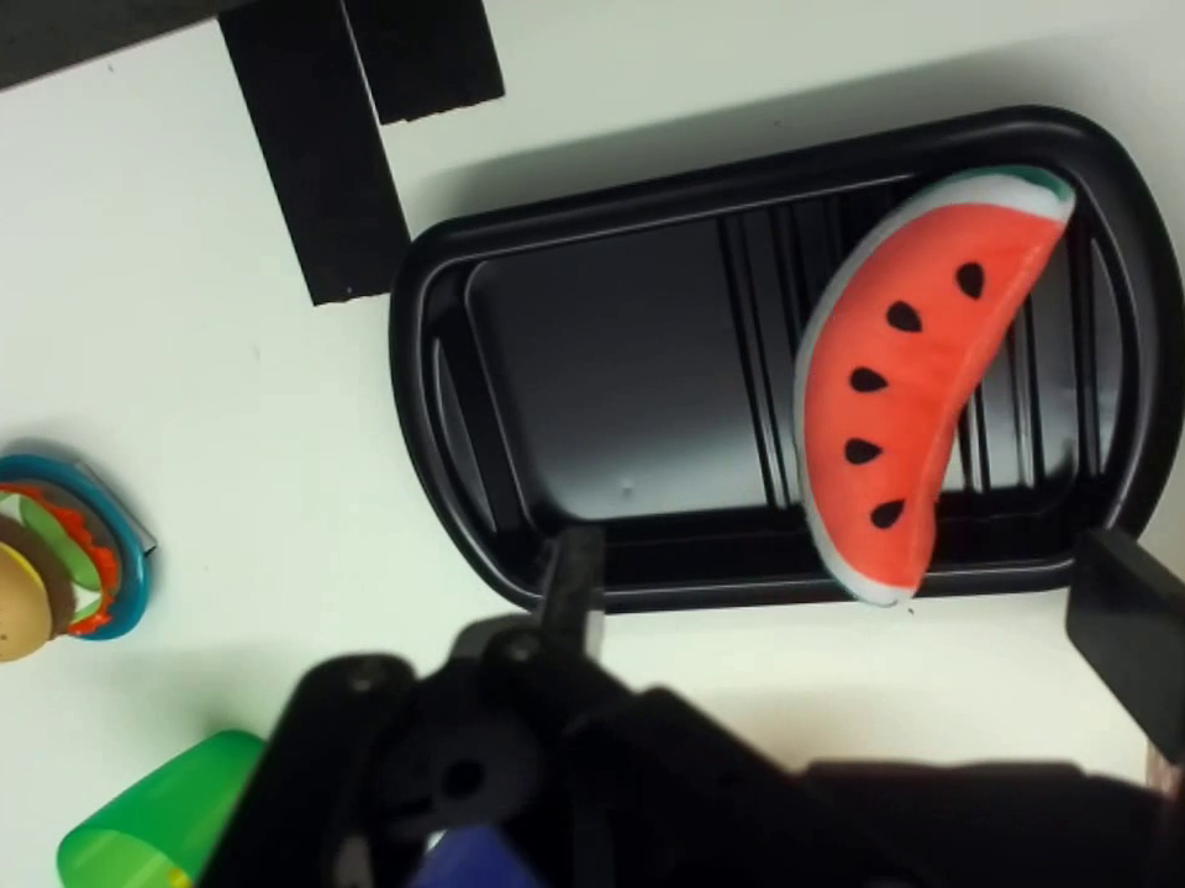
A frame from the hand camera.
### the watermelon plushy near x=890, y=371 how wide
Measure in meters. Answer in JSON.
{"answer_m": 0.053}

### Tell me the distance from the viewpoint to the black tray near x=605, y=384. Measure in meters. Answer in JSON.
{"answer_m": 0.338}

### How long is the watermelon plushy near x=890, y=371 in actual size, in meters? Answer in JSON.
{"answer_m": 0.126}

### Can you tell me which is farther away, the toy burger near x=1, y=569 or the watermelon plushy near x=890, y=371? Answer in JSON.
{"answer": "toy burger"}

